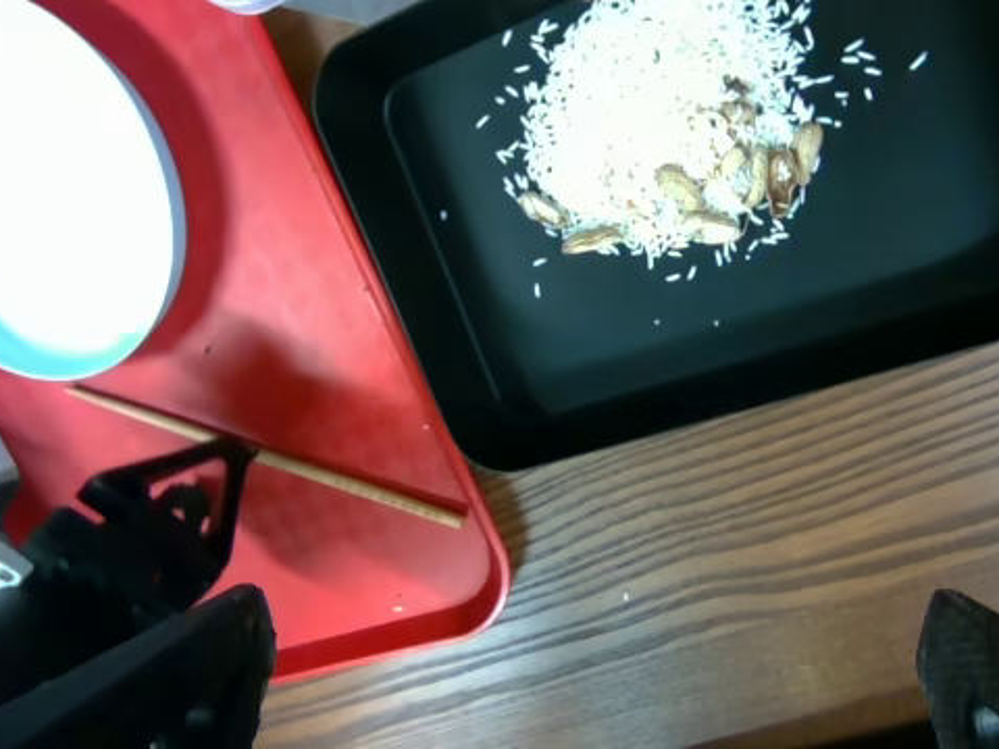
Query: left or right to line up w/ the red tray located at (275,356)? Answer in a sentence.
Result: The lateral correction needed for the red tray located at (275,356) is to the left.
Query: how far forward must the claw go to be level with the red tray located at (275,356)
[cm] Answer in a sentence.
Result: Projected onto the approach axis, the distance from the fingertips to the red tray located at (275,356) comes to 24.4 centimeters.
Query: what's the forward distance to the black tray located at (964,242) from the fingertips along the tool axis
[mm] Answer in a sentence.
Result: The approach-axis offset between the TCP and the black tray located at (964,242) is 198 millimeters.
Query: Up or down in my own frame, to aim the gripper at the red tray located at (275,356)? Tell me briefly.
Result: Move down.
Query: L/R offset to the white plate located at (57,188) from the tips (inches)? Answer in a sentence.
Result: The side offset from the fingertips to the white plate located at (57,188) works out to 10.8 inches left.
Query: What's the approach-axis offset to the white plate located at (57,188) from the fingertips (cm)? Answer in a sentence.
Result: The gripper's remaining advance to be level with the white plate located at (57,188) is 27.2 centimeters.
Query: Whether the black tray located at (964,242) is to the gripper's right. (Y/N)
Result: Y
